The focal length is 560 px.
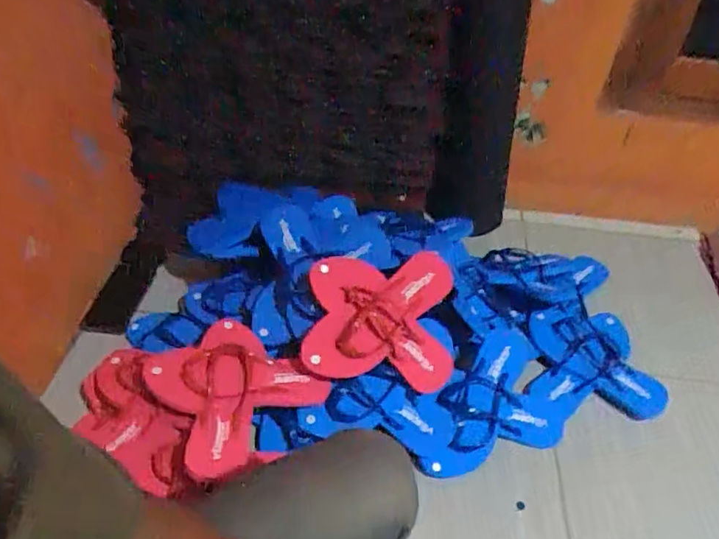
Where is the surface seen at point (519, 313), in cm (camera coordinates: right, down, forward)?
(28.4, 7.8, 99.7)

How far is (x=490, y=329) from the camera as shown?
0.894 metres

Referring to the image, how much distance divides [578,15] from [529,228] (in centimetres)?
51.9

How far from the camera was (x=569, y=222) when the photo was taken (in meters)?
1.266

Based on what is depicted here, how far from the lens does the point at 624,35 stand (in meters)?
0.938

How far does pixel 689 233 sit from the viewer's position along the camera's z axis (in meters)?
1.284

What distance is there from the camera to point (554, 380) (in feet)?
3.022

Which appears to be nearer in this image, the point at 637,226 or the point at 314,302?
the point at 314,302

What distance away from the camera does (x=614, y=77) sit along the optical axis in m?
1.034

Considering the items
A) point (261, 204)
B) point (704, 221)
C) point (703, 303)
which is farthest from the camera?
point (703, 303)

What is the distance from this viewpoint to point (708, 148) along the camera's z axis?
1187mm

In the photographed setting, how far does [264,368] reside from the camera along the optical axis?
0.801m

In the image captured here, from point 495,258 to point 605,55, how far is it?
397 millimetres

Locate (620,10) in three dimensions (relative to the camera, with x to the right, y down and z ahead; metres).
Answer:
(0.412, -0.408, 0.884)

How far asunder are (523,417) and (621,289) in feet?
2.796

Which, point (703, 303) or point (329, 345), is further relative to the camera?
point (703, 303)

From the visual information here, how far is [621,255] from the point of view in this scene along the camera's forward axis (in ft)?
4.530

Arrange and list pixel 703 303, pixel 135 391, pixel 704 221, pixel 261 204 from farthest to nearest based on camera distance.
pixel 703 303, pixel 704 221, pixel 261 204, pixel 135 391

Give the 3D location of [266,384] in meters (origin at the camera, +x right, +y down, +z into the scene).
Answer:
(-0.130, 0.160, 0.791)

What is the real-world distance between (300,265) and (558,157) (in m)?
0.709

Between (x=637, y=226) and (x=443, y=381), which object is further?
(x=637, y=226)

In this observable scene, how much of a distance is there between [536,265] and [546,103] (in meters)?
0.323

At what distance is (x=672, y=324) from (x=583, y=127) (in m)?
0.713
